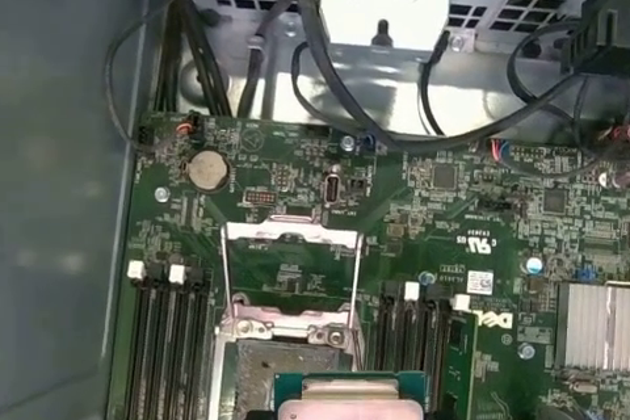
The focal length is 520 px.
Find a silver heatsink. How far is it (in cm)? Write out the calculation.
Position in the image: (607, 322)
Edge pixels: (604, 371), (609, 286)
Span in the image = sqrt((609 - 604)^2 + (371 - 286)^2) = 85 px
Physical span ≈ 4.2 cm
Distance from the camera = focal length * physical span / span in the image = 520 * 4.2 / 85 = 25.7 cm
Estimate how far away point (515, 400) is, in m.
0.263
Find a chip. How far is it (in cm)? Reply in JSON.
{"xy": [444, 171], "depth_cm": 27.2}
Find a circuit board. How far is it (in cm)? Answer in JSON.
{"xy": [449, 219], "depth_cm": 27.0}
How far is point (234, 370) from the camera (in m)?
0.264
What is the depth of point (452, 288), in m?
0.267
